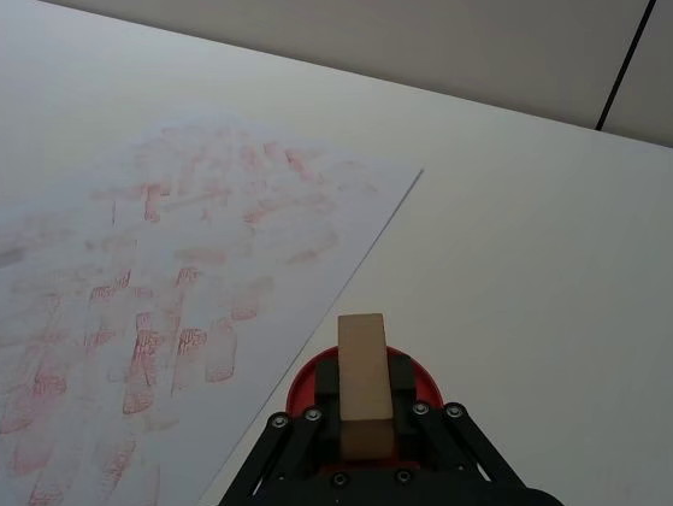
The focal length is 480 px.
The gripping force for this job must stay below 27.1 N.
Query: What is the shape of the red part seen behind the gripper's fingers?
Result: Round, like a disc
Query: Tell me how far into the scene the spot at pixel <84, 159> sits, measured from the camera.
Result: 13.0 inches.
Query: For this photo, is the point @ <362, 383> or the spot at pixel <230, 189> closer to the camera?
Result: The point @ <362, 383>.
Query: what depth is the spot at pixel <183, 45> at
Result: 19.6 inches.
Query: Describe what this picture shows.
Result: A black gripper holds a tan block over a pale surface, beside a white sheet covered in smudged reddish marks.
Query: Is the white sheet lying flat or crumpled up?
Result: Lying flat
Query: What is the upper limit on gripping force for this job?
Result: 27.1 N
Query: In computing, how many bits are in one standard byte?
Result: Eight
